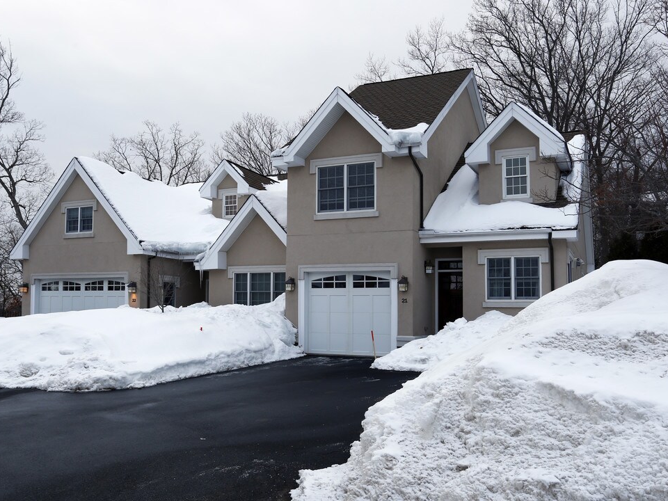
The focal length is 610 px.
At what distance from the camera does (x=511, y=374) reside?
450 centimetres

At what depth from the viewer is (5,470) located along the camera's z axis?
6.58m

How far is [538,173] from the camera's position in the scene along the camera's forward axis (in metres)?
16.7

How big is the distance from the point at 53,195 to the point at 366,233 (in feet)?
42.0

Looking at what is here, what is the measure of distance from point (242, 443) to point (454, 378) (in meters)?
3.54

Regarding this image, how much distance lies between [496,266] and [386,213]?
3.25m

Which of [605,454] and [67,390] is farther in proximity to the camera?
[67,390]

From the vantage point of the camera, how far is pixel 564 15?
29.4 m

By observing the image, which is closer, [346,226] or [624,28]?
[346,226]

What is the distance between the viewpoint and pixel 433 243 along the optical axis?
16.6 meters

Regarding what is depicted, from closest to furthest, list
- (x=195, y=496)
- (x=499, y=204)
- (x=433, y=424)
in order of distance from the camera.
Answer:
(x=433, y=424) → (x=195, y=496) → (x=499, y=204)

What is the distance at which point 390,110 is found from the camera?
60.6ft

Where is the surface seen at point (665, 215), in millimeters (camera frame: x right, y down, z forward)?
(4493, -476, 8198)

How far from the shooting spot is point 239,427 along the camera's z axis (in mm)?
8353

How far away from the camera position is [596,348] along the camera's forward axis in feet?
15.3

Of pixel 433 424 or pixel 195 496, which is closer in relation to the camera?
pixel 433 424

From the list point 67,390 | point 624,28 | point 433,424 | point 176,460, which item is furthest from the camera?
point 624,28

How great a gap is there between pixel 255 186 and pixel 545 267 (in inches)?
473

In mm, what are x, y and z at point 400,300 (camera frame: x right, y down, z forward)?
(1785, 1355, 16264)

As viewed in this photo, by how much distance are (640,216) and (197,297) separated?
17.5 m

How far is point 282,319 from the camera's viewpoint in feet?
57.1

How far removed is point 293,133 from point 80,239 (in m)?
22.5

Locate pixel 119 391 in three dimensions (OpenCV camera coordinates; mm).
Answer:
(-4073, 2673, 11489)
